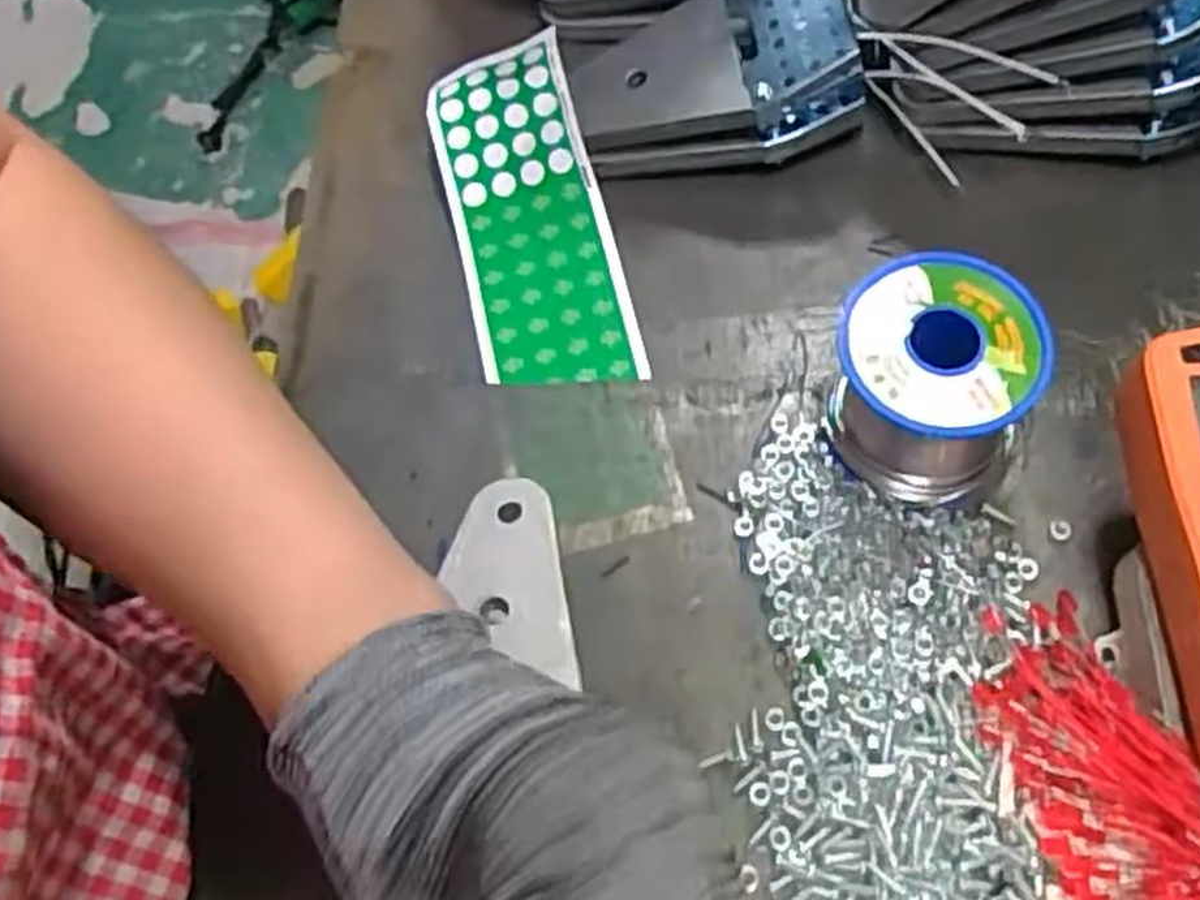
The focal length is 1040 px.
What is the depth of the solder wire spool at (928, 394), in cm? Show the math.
Endpoints: (941, 251), (941, 504)
Real size ≈ 8.6 cm
Apparent size = 504 - 251 = 253 px
Distance = focal length × real size / apparent size = 1040 × 8.6 / 253 = 35.4 cm
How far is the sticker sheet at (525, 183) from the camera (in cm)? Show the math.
Endpoints: (480, 58), (570, 384)
Real size ≈ 13.5 cm
Apparent size = √((570 - 480)² + (384 - 58)²) = 338 px
Distance = focal length × real size / apparent size = 1040 × 13.5 / 338 = 41.5 cm
